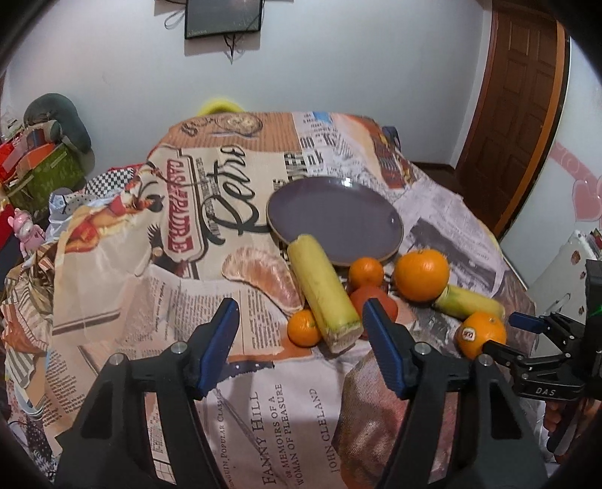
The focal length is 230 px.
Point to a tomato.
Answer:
(385, 305)

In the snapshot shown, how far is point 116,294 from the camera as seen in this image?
0.212 metres

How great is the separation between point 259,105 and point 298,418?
141.6cm

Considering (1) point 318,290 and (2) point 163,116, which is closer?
(1) point 318,290

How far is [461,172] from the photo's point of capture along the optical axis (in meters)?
1.799

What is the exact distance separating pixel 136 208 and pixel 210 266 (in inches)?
6.28

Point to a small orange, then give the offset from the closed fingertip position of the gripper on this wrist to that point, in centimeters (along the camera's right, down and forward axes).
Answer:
[366, 272], offset (6.4, -0.5, 9.4)

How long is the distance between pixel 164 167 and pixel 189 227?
0.179 metres

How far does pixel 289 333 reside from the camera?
0.196 m

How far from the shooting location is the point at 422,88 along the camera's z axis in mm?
1287

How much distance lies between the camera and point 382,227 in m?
0.325

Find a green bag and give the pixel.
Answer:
(45, 177)

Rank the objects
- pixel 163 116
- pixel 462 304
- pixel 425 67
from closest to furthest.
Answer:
1. pixel 462 304
2. pixel 163 116
3. pixel 425 67

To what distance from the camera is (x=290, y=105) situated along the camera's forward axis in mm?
1223

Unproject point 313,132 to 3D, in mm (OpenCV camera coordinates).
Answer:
(29, -283, 553)

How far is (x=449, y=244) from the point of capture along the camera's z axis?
1.064 feet

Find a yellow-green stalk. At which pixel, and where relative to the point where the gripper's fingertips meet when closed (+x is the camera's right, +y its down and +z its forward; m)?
[322, 290], offset (0.017, 0.005, 0.060)

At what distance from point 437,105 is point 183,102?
6.104ft

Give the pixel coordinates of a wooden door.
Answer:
(516, 94)

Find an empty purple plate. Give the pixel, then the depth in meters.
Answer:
(339, 211), 0.344 meters

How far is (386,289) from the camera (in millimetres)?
238

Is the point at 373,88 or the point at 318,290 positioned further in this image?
the point at 373,88

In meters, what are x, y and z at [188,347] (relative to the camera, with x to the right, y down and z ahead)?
(-0.041, 0.038, 0.071)
